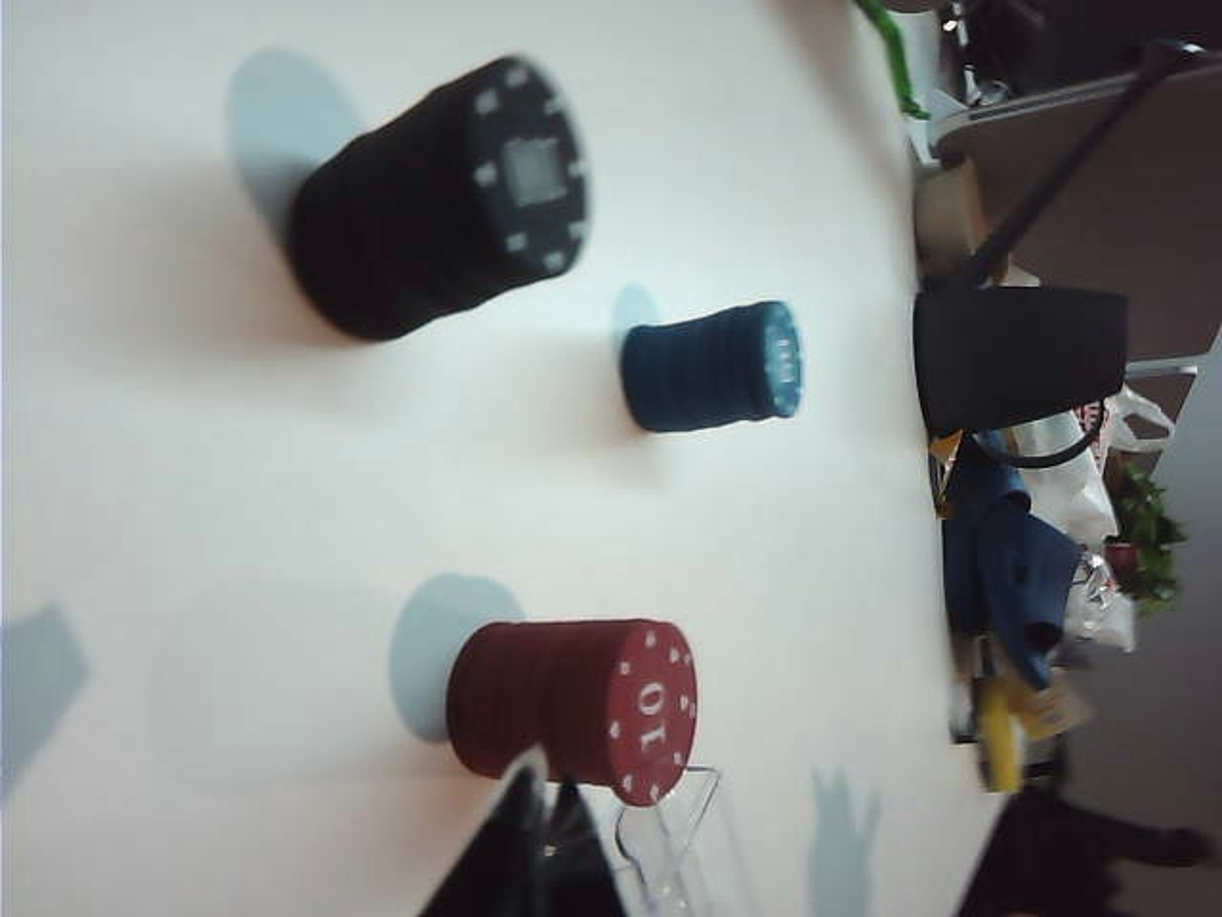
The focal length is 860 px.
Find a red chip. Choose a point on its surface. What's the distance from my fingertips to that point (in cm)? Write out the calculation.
Where the fingertips would meet: pixel (542, 808), depth ≈ 9.5 cm
Red chip: pixel (600, 692), depth ≈ 19.0 cm
Forward = object depth - fingertip depth = 19.0 - 9.5 = 9.5 cm
Right of the fingertips ≈ 0.3 cm
Down from the fingertips ≈ 1.3 cm
Total distance = sqrt(forward^2 + right^2 + down^2) = sqrt(9.5^2 + 0.3^2 + 1.3^2) = 9.6 cm
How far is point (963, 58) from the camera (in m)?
1.127
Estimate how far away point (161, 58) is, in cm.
15.4
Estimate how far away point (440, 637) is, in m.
0.212
